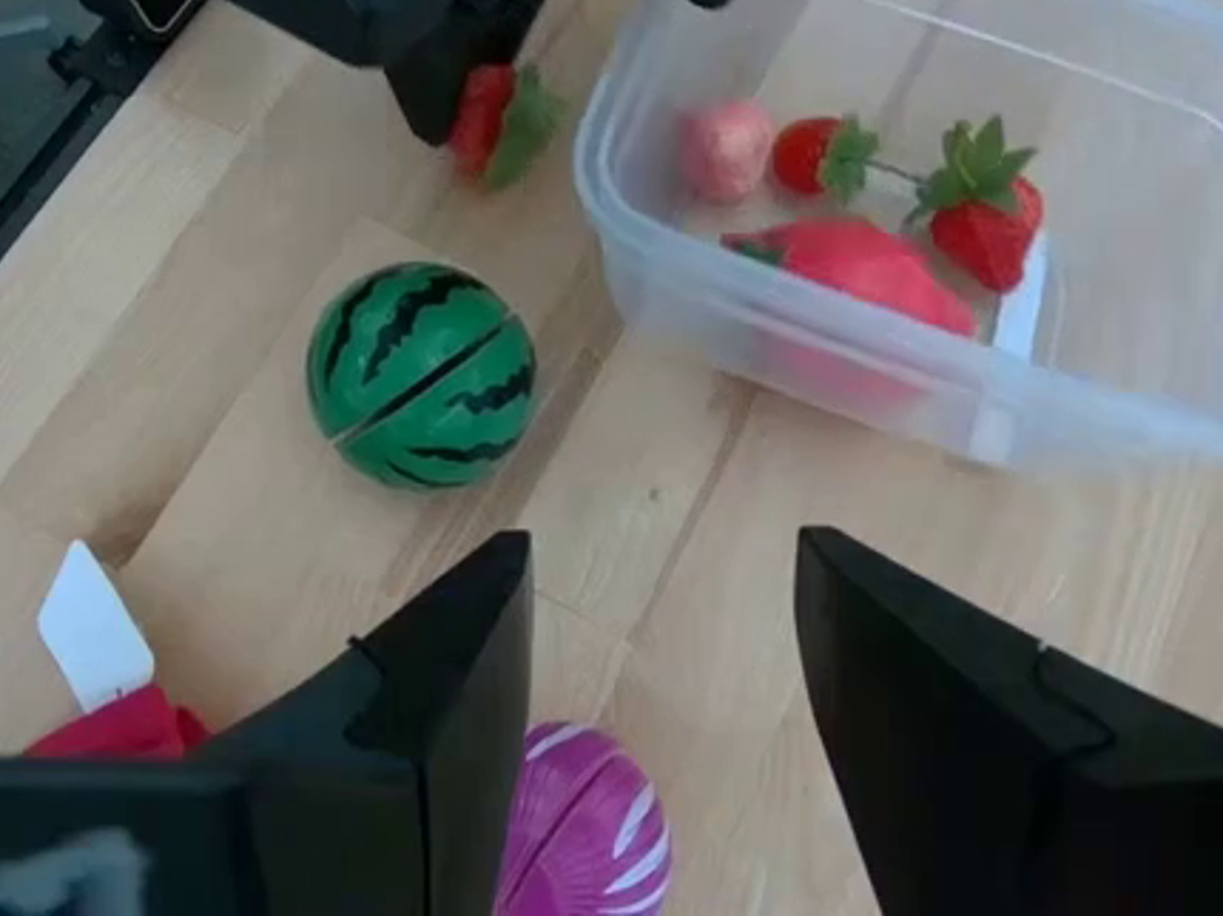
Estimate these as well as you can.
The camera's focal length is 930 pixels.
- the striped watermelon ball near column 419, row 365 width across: 5.8cm.
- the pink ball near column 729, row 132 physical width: 2.7cm.
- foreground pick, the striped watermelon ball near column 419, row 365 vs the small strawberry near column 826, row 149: The striped watermelon ball.
